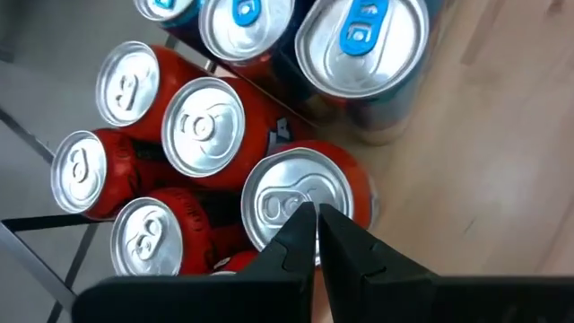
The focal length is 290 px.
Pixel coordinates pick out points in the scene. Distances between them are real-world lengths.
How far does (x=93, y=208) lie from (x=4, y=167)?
2615 mm

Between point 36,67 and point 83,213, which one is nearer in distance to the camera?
point 83,213

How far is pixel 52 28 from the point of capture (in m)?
1.924

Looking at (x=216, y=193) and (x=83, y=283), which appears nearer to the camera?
(x=216, y=193)

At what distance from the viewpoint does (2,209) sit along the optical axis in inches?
78.24

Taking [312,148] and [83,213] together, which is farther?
[83,213]

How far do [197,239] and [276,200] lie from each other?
0.181 ft

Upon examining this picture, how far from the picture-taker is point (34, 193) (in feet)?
6.121

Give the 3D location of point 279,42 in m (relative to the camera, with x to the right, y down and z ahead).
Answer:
(-0.005, -0.056, 0.133)

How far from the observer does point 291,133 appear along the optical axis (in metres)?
0.182

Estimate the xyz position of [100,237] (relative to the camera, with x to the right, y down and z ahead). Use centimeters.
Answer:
(-104.7, 40.3, 159.0)

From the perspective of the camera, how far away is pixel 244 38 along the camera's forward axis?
138 mm

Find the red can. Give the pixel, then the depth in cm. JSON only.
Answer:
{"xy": [300, 194], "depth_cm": 13.2}

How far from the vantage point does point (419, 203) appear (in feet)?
0.880

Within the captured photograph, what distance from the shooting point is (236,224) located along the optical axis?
0.597ft

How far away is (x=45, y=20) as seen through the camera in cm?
196.0

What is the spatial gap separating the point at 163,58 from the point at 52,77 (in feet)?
7.594

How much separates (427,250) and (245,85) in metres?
0.218
